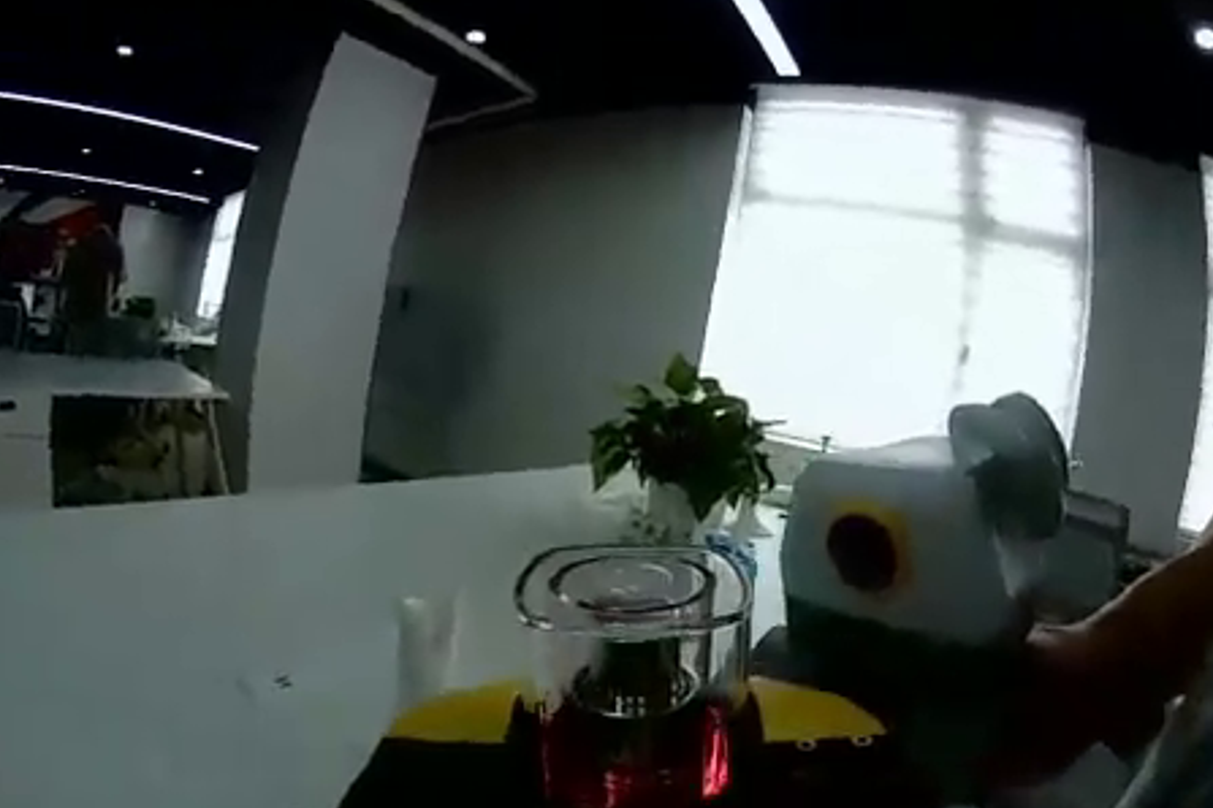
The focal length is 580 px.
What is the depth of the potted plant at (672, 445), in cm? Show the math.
True size ≈ 29.5 cm
Edges: (628, 404), (731, 500)
Size in the image = sqrt((731 - 628)^2 + (500 - 404)^2) = 141 px
Depth = focal length * true size / size in the image = 580 * 29.5 / 141 = 121.3 cm
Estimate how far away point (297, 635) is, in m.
0.529
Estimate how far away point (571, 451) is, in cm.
298.5
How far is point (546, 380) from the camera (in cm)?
305.2
